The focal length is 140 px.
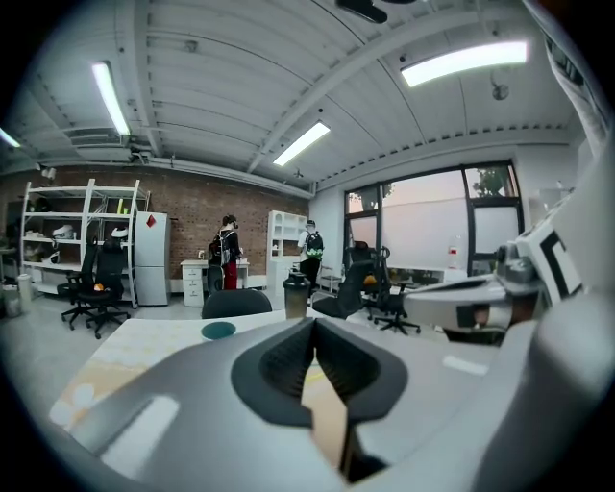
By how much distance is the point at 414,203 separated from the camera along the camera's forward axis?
7.950 feet

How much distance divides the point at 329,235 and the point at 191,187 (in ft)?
10.896

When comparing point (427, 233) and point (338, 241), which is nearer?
point (427, 233)

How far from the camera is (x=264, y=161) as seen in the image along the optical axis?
283.8cm

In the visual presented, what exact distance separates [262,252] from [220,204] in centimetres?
146.9

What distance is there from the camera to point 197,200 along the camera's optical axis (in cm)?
247.5

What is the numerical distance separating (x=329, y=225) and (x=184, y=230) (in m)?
3.280

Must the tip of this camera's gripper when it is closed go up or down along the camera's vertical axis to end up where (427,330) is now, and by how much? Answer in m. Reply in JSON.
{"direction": "down", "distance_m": 1.131}

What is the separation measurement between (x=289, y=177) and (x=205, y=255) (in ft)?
9.106

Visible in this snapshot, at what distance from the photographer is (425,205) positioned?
227.2 centimetres

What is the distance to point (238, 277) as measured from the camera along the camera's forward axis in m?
2.843

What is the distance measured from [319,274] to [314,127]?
2974mm

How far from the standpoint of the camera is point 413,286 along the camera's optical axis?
235.8 centimetres

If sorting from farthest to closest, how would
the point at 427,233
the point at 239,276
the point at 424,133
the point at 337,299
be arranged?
the point at 239,276
the point at 427,233
the point at 424,133
the point at 337,299

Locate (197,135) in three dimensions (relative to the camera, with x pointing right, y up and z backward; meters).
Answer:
(-1.958, 1.900, -1.703)

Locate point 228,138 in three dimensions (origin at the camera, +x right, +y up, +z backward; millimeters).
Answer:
(-1477, 1884, -1971)

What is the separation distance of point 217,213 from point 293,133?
7.238ft

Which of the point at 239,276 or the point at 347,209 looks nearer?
the point at 239,276

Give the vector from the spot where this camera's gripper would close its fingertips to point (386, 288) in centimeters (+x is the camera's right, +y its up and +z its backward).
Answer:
(91.8, -47.4, -157.8)

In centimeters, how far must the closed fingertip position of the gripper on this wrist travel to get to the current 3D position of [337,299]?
129.6

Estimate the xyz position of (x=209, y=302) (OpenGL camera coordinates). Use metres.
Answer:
(-0.632, -0.338, -0.751)

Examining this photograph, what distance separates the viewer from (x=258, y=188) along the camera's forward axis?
3.292m

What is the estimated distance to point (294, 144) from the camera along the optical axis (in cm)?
182.6

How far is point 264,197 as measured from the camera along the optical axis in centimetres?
340.8

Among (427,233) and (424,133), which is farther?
(427,233)

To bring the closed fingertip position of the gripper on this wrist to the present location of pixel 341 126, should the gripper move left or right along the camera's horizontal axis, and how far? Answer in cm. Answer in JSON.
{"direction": "right", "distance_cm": 41.9}

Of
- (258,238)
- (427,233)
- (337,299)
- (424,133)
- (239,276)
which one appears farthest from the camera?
(258,238)
